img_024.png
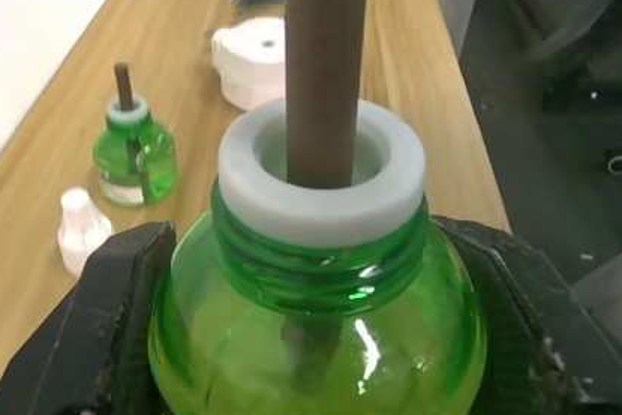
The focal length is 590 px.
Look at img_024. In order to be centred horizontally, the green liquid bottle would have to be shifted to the right.
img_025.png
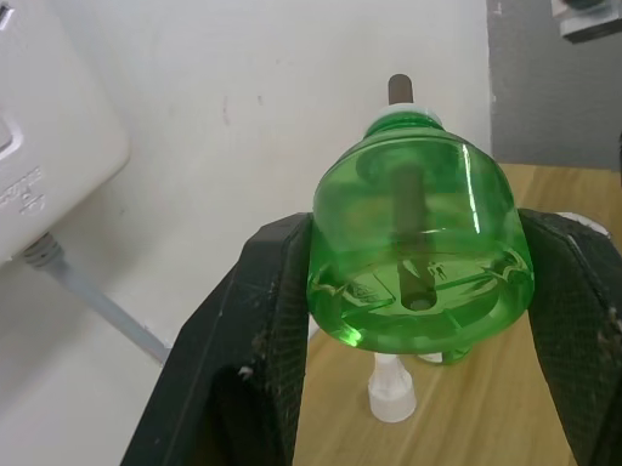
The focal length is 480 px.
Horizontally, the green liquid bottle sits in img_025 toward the right.
